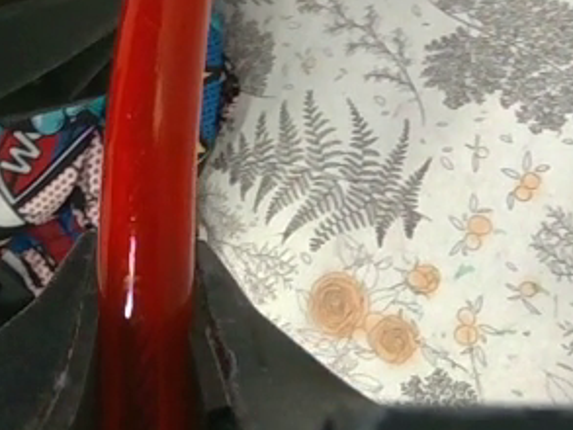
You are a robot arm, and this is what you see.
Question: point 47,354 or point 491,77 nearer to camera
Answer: point 47,354

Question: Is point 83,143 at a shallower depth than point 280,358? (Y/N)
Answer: N

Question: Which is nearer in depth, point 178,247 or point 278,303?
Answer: point 178,247

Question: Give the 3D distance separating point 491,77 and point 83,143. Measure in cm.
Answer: 26.6

